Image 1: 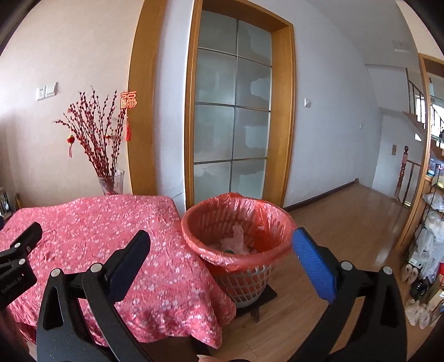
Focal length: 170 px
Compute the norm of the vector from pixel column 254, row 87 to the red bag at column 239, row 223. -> about 4.7 feet
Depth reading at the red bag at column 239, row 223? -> about 1.8 feet
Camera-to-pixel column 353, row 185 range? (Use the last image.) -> about 9.2 feet
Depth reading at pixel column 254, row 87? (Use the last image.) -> about 4.9 feet
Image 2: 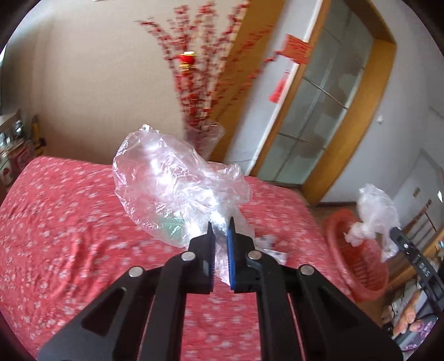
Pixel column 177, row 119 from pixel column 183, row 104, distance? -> about 1.1 feet
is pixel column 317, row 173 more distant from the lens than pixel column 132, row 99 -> yep
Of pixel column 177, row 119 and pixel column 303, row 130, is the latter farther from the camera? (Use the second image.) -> yep
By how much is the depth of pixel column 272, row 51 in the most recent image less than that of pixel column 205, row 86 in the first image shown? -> 2.2 feet
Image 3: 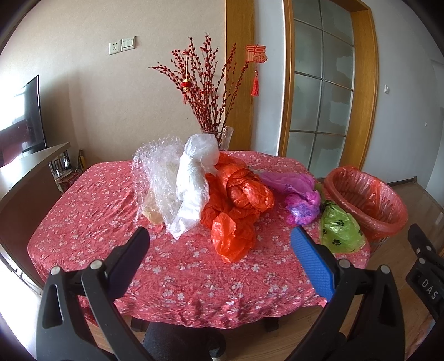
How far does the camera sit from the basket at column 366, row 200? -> about 1.4 feet
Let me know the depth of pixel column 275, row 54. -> about 2.5 feet
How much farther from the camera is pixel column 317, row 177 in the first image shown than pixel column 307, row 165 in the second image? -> 1.1 feet
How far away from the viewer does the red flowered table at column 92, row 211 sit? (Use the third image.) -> about 0.9 feet
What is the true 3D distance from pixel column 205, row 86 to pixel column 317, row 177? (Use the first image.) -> about 5.6 feet
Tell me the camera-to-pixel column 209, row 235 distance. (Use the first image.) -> about 1.7 feet
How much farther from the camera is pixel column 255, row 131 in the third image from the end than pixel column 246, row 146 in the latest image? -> 2.1 feet
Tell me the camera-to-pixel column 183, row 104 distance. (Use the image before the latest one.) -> about 1.4 feet
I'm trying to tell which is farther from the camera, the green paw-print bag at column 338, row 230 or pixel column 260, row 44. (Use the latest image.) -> pixel column 260, row 44
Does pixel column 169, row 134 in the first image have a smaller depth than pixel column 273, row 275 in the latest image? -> nope
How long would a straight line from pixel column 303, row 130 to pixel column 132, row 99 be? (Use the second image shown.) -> about 4.4 feet
